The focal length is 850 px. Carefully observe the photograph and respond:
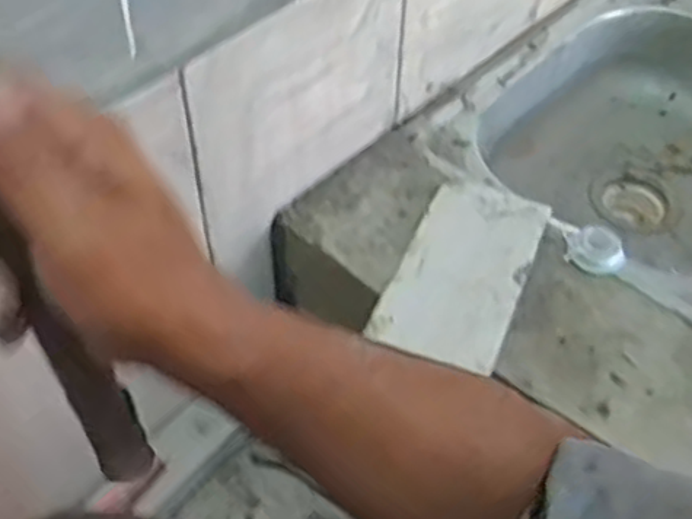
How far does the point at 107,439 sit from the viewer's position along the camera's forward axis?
379mm

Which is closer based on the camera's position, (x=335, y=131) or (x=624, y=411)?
(x=624, y=411)

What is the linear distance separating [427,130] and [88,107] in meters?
0.619

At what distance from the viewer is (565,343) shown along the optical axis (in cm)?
70.3

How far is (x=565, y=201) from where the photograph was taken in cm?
112.5

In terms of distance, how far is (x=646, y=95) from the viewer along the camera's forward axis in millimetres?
1081

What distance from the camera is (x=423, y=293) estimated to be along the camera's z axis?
29.03 inches

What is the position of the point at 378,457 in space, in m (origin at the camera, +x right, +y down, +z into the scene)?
(0.013, 0.082, 0.355)

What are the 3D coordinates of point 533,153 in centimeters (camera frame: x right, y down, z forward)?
(24.6, -13.8, 110.1)

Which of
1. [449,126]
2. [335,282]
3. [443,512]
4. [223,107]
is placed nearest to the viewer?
[443,512]

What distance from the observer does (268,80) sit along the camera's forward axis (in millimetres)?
686

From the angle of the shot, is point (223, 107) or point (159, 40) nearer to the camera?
point (159, 40)

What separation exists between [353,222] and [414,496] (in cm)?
44.7

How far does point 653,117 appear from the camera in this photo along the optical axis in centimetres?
108.1

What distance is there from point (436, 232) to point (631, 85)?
0.461m

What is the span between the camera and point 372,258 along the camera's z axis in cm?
77.1

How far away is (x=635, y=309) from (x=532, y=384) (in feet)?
0.420

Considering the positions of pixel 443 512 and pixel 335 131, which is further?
pixel 335 131

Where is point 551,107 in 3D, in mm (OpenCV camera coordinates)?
(263, -195, 1077)

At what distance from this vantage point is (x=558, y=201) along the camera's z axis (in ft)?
3.693

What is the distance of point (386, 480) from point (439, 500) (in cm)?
2.6

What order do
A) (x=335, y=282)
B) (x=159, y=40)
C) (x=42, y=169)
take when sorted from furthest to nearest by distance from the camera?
(x=335, y=282)
(x=159, y=40)
(x=42, y=169)

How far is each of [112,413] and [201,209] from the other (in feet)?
1.082
